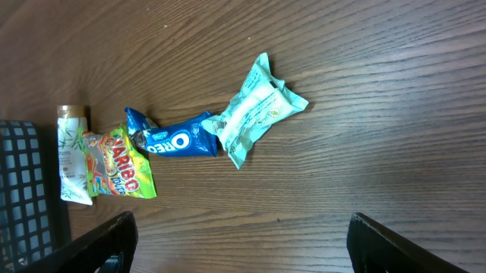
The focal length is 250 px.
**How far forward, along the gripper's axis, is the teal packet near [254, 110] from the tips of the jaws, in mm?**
183

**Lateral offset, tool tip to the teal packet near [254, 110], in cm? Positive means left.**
-1.4

